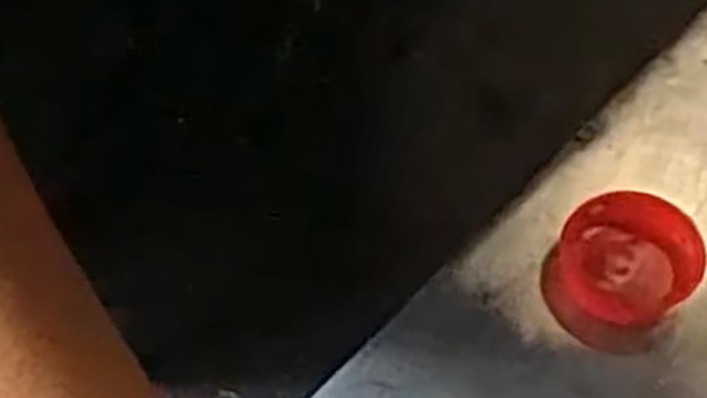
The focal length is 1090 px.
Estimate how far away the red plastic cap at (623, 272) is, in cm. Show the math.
Opposite edges: (672, 203), (565, 332)
True span ~ 6.2 cm
Apparent span = sqrt((672 - 565)**2 + (332 - 203)**2) = 168 px
Depth = focal length * true span / apparent span = 1090 * 6.2 / 168 = 40.2 cm
